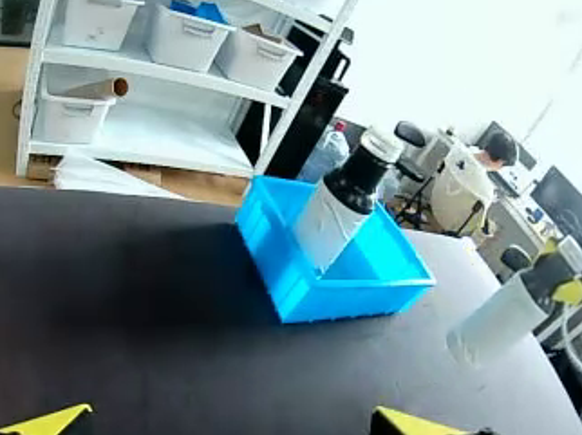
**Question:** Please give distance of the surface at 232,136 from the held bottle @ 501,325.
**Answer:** 1.889 meters.

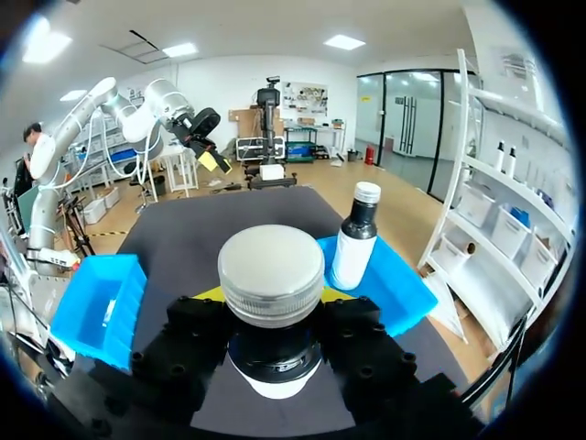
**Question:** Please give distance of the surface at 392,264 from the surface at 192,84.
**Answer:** 4.511 meters.

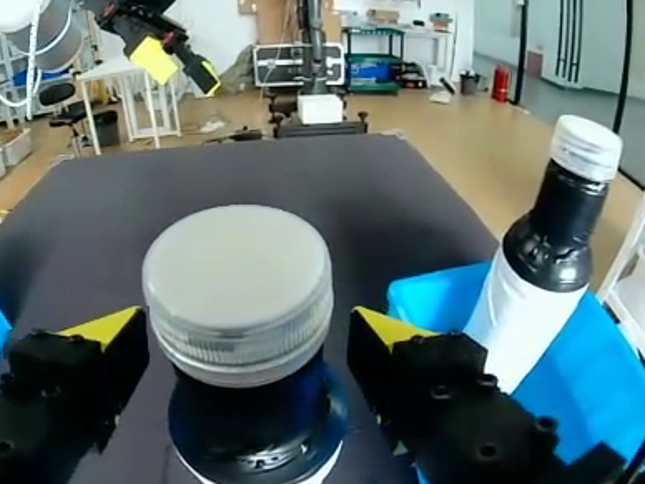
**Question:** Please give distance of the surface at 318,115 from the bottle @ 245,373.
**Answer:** 2.440 meters.

